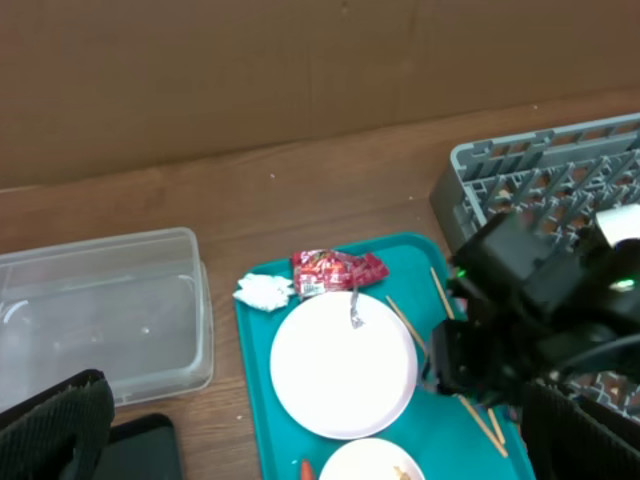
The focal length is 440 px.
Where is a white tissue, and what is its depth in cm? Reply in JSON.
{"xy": [266, 292], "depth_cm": 57.8}
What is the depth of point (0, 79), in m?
0.55
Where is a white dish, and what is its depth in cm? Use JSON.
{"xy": [372, 459], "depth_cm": 49.2}
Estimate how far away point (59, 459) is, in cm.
8.0
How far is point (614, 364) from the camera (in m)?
0.27
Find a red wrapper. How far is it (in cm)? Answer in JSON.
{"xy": [331, 271], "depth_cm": 60.7}
